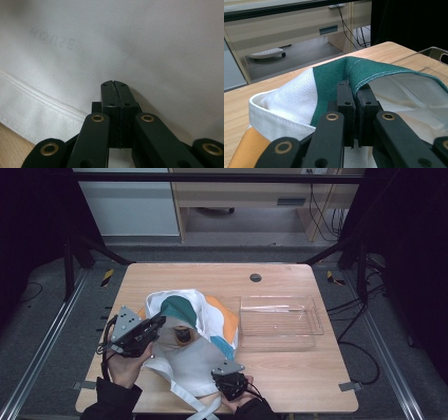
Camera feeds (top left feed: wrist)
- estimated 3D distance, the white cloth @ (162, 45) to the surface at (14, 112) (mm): 152
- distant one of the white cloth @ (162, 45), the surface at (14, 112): surface at (14, 112)
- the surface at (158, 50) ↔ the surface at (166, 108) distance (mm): 45
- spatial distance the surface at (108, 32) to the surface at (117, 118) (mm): 74
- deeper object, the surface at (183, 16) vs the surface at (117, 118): surface at (183, 16)
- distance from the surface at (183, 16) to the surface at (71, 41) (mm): 96
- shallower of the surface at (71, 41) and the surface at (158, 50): surface at (158, 50)
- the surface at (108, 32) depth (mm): 124
